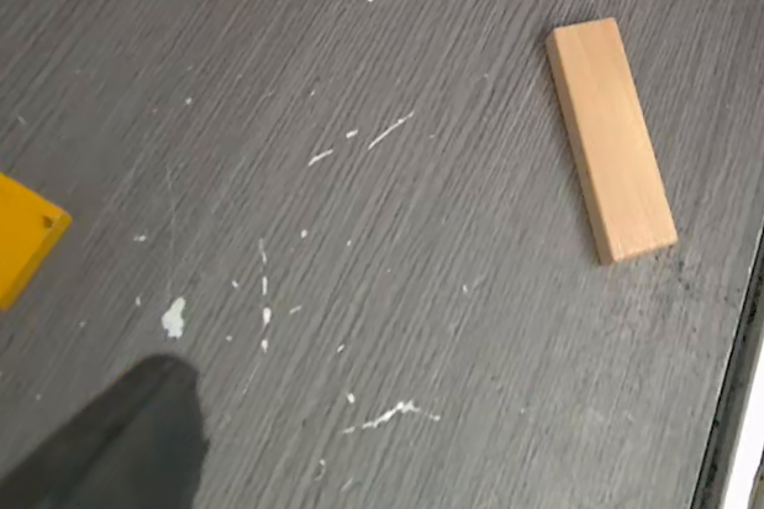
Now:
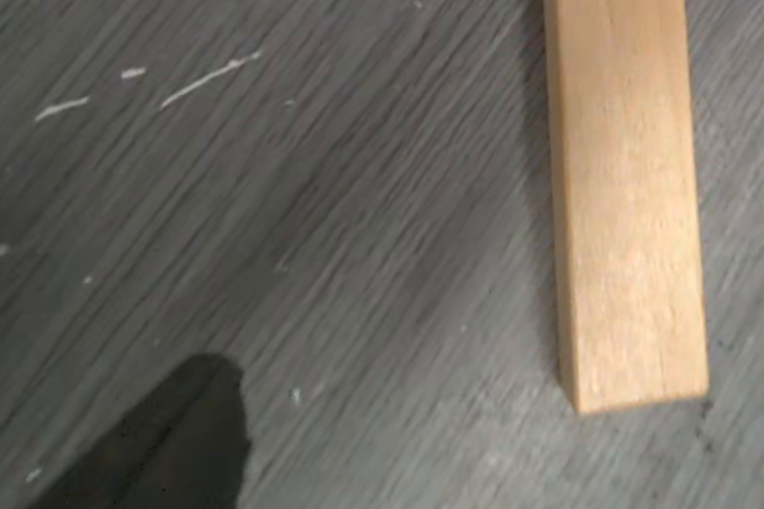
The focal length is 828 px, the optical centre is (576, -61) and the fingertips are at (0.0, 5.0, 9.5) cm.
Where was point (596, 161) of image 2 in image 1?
[595, 134]
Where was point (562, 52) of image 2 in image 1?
[566, 82]
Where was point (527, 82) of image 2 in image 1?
[551, 106]
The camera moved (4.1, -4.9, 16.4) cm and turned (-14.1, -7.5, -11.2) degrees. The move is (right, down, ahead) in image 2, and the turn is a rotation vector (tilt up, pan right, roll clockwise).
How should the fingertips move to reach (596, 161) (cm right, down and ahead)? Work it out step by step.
Same point in image 1: (595, 134)
Lens distortion: small
Without the rotation = (595, 134) rotated by (14.1, 7.5, 11.2) degrees = (684, -61)
Parallax in y = -61 - 161 = -222 px
Pixels from centre = -61 - (-61) = 0 px
Depth = (focal length × move down - pixels from centre × move ahead) / parallax = (828 × (-4.9) - 0 × 16.4) / (-222) = (-4057.2 - 0) / (-222) = -4057.2 / (-222) = 18.3 cm
Right of the camera ≈ 0.5 cm
Down from the camera ≈ 4.6 cm
Offset = (right, down, depth) - fingertips = (0.5, 4.6, 18.3) - (0.0, 5.0, 9.5) = (0.5, -0.4, 8.8) cm
If I closed now, would that point be between the fingertips? no
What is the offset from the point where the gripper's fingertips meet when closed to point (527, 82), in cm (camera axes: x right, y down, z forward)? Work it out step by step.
Same point in image 1: (551, 106)
Lens distortion: small
Without the rotation = (551, 106) rotated by (14.1, 7.5, 11.2) degrees = (647, -96)
Parallax in y = -96 - 82 = -178 px
Pixels from centre = -96 - (-61) = -35 px
Depth = (focal length × move down - pixels from centre × move ahead) / parallax = (828 × (-4.9) - (-35) × 16.4) / (-178) = (-4057.2 - (-574)) / (-178) = -3483.2 / (-178) = 19.6 cm
Right of the camera ≈ -1.2 cm
Down from the camera ≈ 3.2 cm
Offset = (right, down, depth) - fingertips = (-1.2, 3.2, 19.6) - (0.0, 5.0, 9.5) = (-1.2, -1.8, 10.1) cm
If I closed now, would that point be between the fingertips? no
